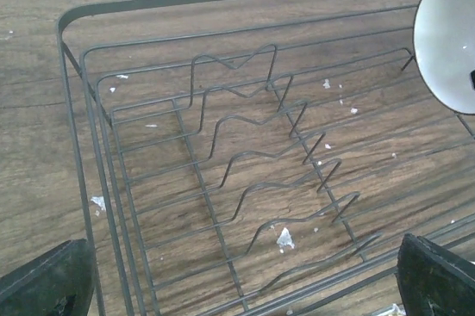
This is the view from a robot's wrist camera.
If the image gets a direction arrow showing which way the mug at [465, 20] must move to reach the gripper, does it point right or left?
Left.
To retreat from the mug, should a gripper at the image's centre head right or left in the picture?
Left.
